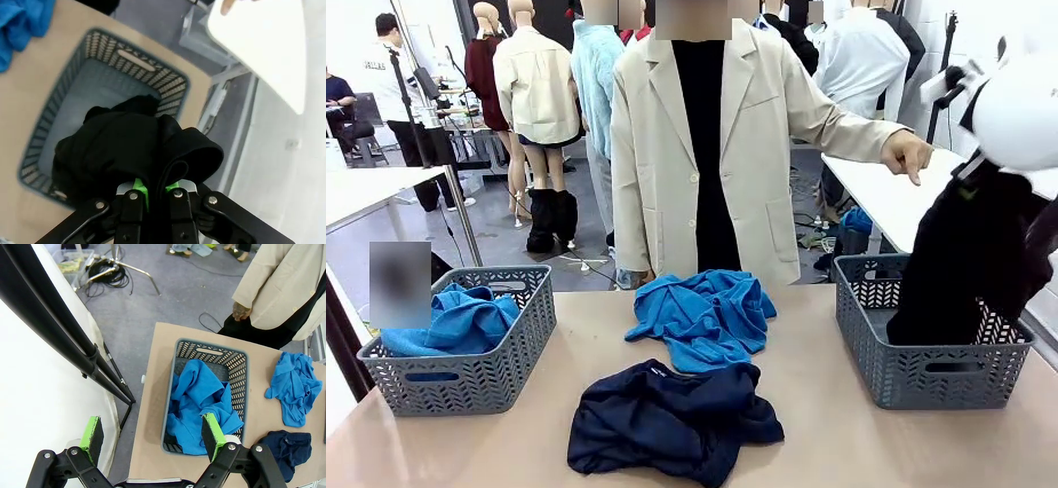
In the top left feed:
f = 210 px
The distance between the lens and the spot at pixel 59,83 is 31.0 cm.
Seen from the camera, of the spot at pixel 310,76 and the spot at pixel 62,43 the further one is the spot at pixel 310,76.
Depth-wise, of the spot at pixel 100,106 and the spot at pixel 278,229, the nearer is the spot at pixel 100,106.
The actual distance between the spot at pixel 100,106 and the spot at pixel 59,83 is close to 14.0 cm.
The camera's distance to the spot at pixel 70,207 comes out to 28.4 cm.
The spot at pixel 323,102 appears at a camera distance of 115.2 cm.
